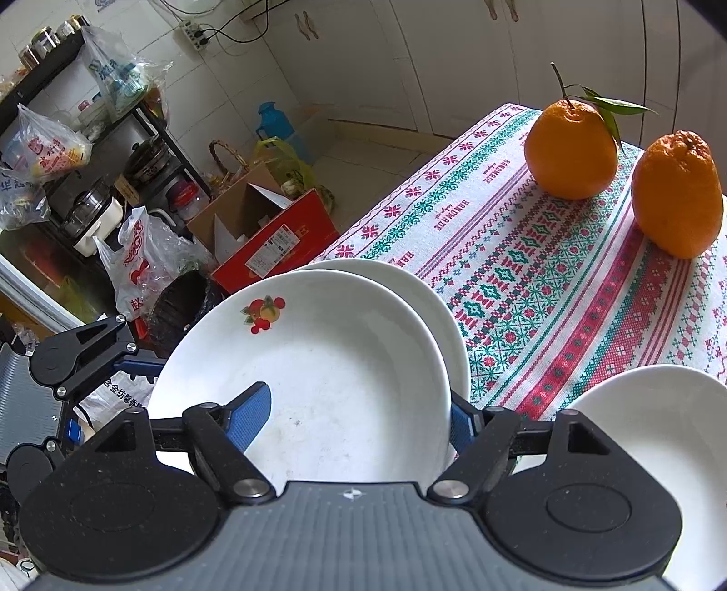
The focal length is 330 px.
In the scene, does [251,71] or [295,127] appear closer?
[251,71]

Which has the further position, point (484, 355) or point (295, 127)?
point (295, 127)

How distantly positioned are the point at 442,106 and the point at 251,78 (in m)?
0.948

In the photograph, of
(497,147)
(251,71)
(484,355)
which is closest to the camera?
(484,355)

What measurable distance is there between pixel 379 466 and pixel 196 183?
1.398m

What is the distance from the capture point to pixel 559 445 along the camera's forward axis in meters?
0.067

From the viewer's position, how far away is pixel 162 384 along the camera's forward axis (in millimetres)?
171

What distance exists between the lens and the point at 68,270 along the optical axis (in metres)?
0.952

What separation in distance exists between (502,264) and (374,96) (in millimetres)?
1254

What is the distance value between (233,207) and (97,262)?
0.606 metres

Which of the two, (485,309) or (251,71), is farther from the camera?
(251,71)

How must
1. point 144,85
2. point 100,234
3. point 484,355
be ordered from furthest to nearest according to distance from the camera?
point 100,234
point 144,85
point 484,355

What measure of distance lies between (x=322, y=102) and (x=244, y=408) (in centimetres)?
166.8

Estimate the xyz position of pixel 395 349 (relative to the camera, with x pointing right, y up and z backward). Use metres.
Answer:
(0.019, -0.017, -0.147)

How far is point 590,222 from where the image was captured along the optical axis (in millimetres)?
206

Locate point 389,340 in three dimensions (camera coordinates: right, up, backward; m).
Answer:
(0.017, -0.013, -0.151)

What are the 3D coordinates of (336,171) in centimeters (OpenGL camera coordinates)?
(-6.9, 62.1, -140.2)

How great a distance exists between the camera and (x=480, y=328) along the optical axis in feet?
0.657

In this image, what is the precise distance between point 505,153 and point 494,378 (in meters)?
0.220

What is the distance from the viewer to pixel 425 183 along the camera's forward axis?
288 millimetres

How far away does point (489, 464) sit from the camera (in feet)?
0.209

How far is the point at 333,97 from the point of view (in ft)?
4.356

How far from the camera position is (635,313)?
16.1 cm
